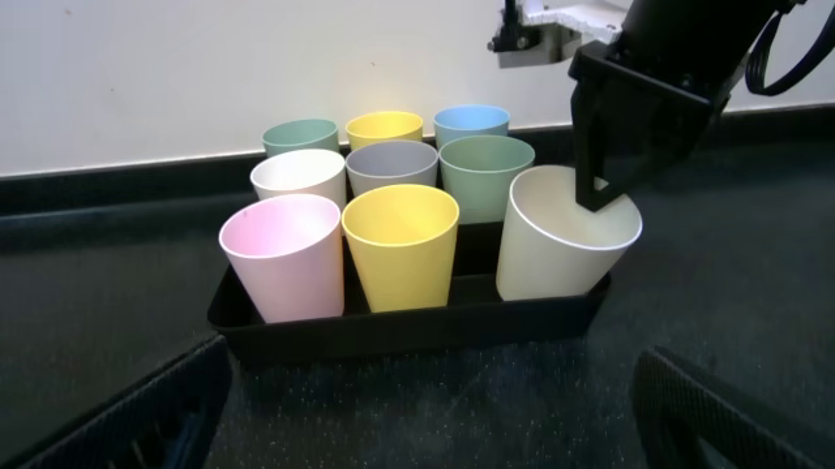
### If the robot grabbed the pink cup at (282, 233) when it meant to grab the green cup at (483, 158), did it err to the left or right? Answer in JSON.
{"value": "left"}

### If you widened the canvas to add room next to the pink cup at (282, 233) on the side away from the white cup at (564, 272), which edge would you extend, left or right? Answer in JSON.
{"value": "left"}

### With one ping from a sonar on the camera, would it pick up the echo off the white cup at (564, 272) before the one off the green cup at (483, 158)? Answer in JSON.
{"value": "yes"}

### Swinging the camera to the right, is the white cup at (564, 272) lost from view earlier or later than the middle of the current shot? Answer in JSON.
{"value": "later"}

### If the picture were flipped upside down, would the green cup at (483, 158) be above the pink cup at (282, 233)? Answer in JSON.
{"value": "no"}

